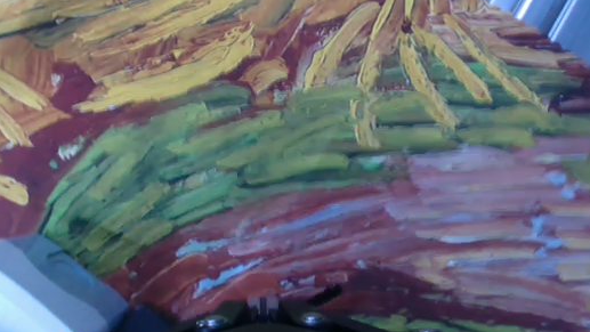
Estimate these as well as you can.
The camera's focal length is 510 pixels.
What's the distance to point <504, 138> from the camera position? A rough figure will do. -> ~12 in.
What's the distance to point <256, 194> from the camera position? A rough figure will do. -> ~11 in.
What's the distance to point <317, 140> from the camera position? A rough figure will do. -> ~11 in.
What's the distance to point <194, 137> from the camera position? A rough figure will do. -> ~11 in.
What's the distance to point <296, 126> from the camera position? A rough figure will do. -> ~11 in.
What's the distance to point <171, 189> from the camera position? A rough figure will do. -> ~11 in.
